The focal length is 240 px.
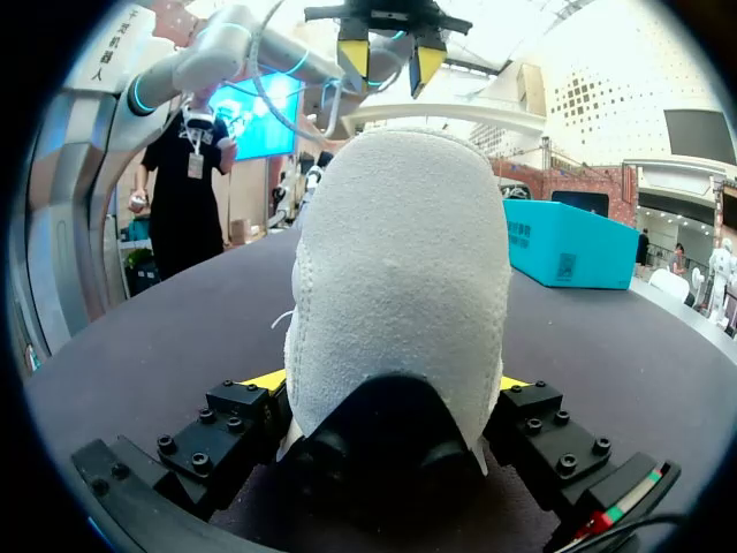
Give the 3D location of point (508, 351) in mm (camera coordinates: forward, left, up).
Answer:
(177, -102, -57)

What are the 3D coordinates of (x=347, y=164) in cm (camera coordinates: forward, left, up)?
(6.0, 1.0, 3.3)

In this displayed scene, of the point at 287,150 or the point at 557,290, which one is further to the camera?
the point at 287,150

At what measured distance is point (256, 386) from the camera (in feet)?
0.246

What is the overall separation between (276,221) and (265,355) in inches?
181.01

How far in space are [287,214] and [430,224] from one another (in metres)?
4.740

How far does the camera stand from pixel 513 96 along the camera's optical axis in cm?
454.4

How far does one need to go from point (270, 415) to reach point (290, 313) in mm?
165

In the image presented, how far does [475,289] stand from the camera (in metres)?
0.055

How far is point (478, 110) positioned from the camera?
492.9 cm

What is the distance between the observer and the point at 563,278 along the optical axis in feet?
1.096

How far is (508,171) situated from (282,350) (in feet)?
22.937

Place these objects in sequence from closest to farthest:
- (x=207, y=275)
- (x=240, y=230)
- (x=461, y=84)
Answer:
1. (x=207, y=275)
2. (x=240, y=230)
3. (x=461, y=84)

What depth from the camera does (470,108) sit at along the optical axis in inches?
195.17

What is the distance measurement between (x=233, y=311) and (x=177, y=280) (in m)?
0.198

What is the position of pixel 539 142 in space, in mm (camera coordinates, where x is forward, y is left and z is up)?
(4663, -4078, 3731)

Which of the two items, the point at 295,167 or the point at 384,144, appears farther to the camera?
the point at 295,167

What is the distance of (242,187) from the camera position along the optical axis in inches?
124.42

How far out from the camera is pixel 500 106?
4785 mm

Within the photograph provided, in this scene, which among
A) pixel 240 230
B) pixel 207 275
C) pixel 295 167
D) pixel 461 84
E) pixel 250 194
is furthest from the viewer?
pixel 461 84

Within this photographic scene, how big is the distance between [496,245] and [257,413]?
88 mm

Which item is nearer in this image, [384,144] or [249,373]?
[384,144]

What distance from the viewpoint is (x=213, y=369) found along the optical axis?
132 mm
